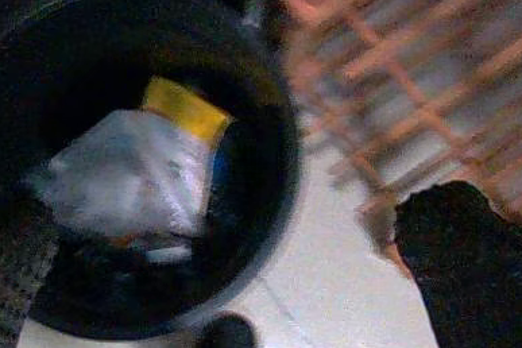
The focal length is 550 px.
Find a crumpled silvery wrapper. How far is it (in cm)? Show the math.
Location: (122, 177)
Opposite edges: (31, 174), (211, 174)
Span in pixels = 211 - 31 = 180 px
Real span ~ 16.9 cm
Distance = focal length * real span / span in pixels = 550 * 16.9 / 180 = 51.6 cm
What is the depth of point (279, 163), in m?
0.430
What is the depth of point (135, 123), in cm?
50.6
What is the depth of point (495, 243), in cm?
7.8
